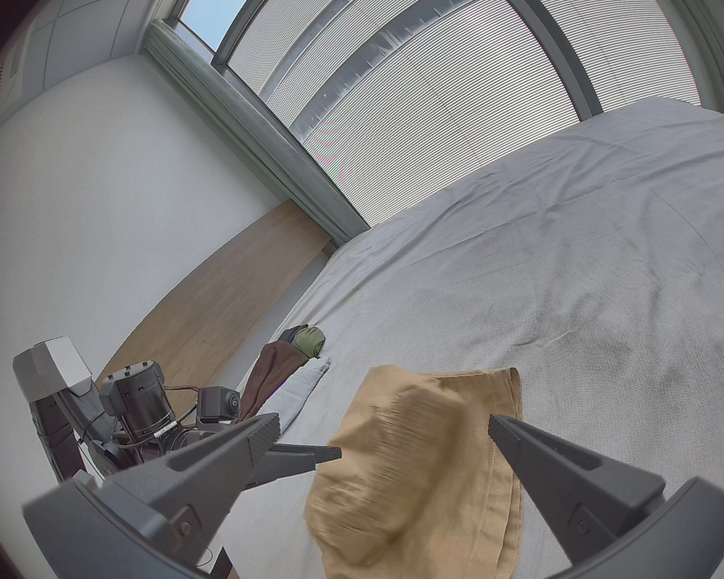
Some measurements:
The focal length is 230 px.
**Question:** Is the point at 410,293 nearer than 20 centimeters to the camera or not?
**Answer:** no

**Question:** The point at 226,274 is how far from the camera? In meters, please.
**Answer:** 1.020

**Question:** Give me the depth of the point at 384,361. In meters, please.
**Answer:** 0.375

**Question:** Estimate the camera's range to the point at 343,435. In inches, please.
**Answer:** 9.5

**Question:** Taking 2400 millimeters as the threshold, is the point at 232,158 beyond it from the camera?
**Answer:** no

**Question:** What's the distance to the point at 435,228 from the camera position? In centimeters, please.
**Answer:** 65.6

